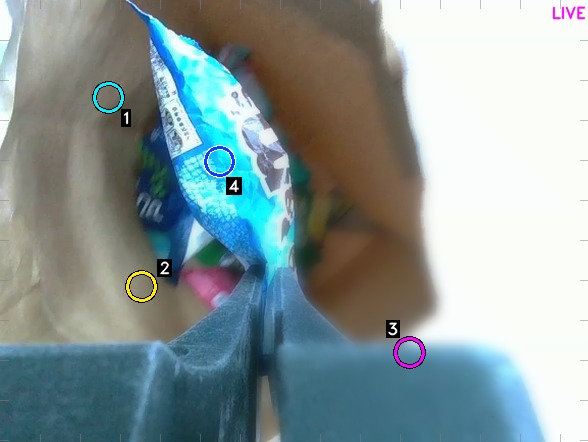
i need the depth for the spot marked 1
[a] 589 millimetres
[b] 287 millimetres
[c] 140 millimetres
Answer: b
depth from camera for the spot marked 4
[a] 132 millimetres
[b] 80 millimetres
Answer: a
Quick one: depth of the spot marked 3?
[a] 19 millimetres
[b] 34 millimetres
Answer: b
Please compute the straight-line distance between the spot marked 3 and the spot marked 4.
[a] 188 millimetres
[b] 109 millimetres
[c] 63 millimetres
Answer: b
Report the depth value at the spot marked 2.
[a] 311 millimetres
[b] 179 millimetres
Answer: a
